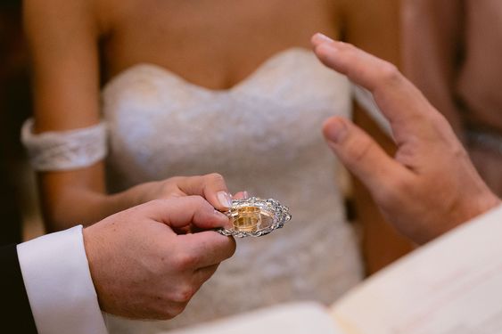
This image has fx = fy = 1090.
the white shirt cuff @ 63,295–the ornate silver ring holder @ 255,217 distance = 14.6cm
